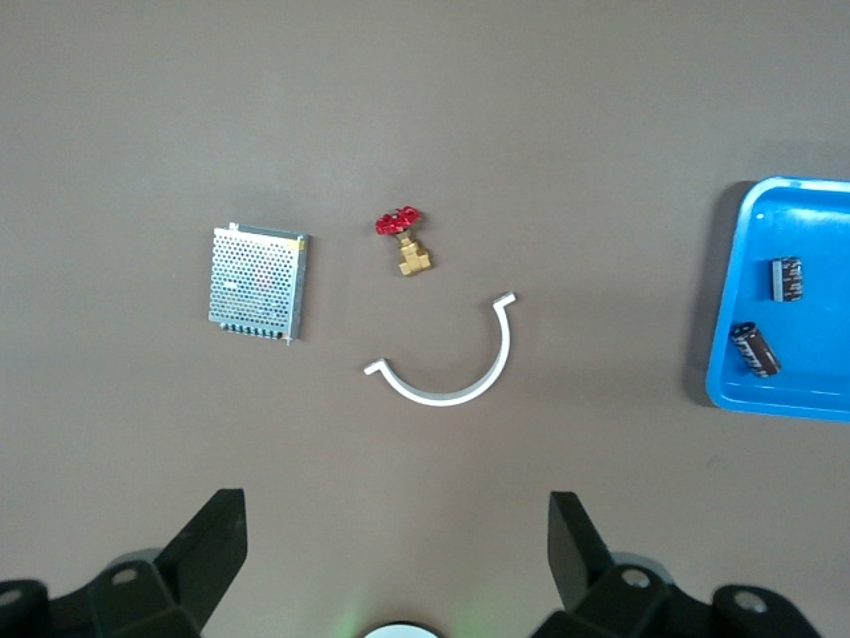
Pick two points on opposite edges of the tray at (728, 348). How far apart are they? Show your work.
True span: about 26.7 cm
Edges: (778, 177), (778, 415)
Span in pixels = 415 - 177 = 238 px
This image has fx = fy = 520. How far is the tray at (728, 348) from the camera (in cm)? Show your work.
Distance = focal length * true span / span in pixels = 520 * 26.7 / 238 = 58.3 cm
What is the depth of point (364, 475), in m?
0.672
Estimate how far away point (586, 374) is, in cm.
62.8
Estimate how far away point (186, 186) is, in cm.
61.5
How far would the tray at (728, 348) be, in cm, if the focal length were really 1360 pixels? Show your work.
Distance = focal length * true span / span in pixels = 1360 * 26.7 / 238 = 152.6 cm
